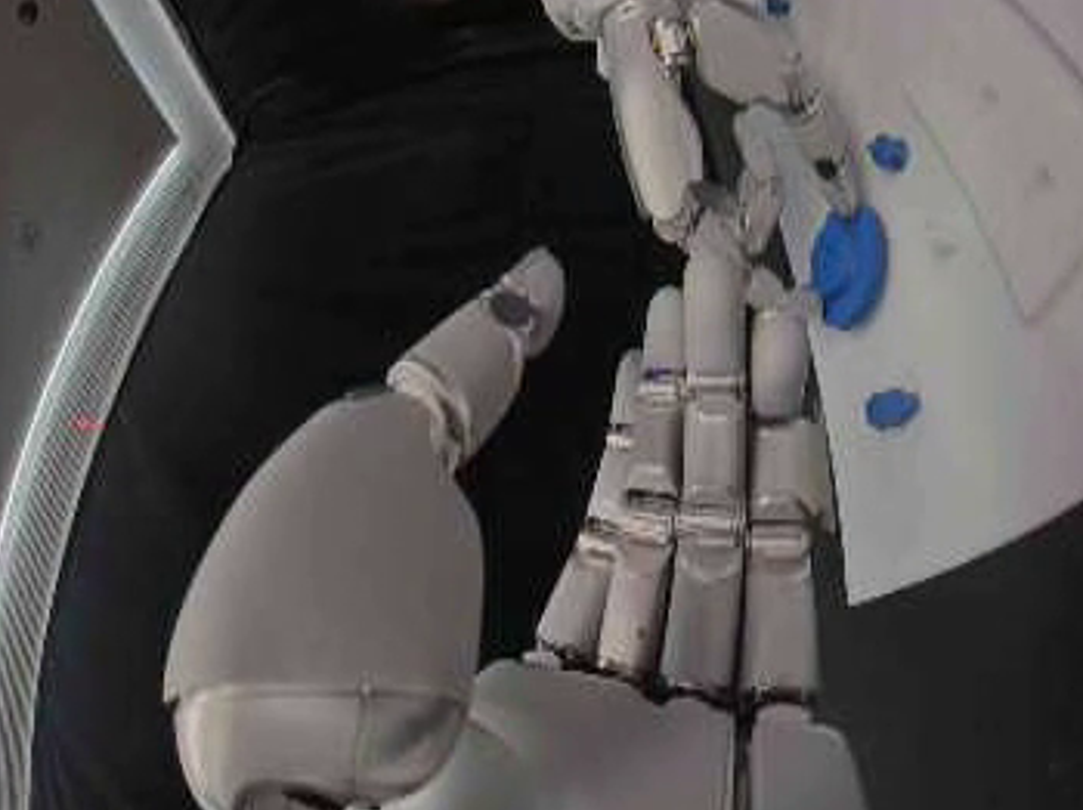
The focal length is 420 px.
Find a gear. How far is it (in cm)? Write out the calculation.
Pixel: (846, 264)
Endpoints: (849, 217), (849, 329)
Size in the image = 329 - 217 = 112 px
True size ~ 5.0 cm
Depth = focal length * true size / size in the image = 420 * 5.0 / 112 = 18.8 cm
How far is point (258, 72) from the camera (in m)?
1.270
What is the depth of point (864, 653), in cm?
17.8
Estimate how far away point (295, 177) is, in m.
1.242
